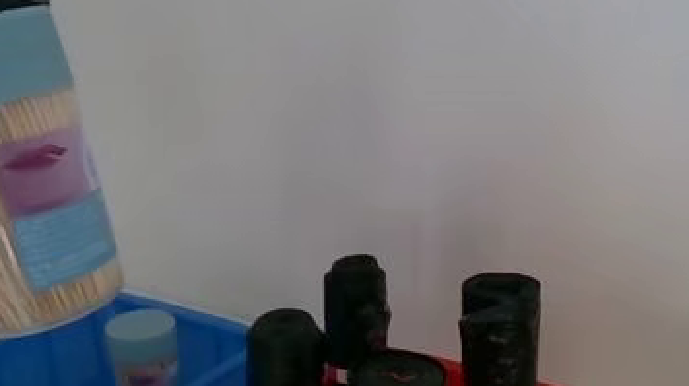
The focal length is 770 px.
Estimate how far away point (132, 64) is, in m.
0.714
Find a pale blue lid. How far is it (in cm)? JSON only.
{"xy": [138, 334], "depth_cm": 54.8}
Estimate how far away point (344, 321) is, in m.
0.473
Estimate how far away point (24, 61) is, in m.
0.188
